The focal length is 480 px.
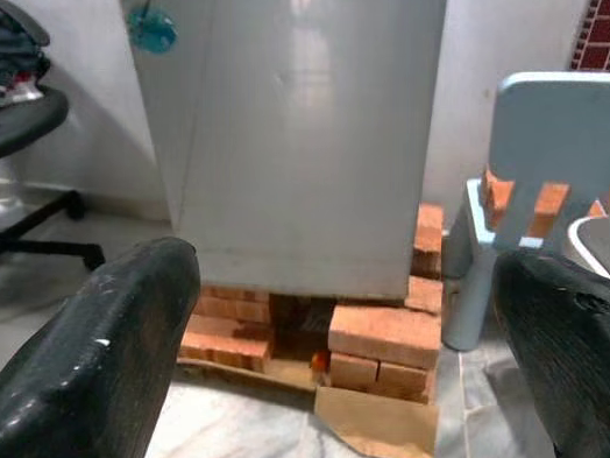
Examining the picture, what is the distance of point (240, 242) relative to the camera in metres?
0.891

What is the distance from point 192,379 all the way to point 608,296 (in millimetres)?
1043

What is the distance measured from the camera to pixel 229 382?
1008 mm

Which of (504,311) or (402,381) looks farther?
(402,381)

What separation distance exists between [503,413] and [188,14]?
0.911 m

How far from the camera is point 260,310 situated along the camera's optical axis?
1.041 m

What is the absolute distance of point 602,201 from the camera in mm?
802

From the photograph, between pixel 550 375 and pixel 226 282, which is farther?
pixel 226 282

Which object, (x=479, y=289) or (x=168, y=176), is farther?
(x=479, y=289)

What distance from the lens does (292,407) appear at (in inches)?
37.65

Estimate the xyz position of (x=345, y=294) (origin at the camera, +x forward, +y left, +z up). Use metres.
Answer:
(0.920, -0.079, -0.127)

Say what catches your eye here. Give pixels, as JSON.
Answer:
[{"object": "fridge", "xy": [298, 120]}]

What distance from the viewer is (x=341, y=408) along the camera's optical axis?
891mm

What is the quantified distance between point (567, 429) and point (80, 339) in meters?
0.074

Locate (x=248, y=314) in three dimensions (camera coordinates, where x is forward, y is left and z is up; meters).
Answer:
(1.055, 0.125, -0.190)

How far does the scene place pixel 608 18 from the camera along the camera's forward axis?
91.4 cm

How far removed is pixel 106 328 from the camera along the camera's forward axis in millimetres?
65

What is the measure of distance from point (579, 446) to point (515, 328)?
0.026 metres
